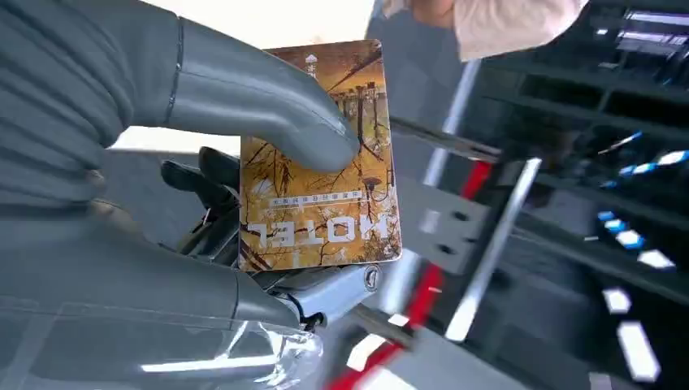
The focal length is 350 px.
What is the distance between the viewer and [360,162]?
12.1cm

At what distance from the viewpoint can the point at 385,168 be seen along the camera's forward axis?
0.393 ft
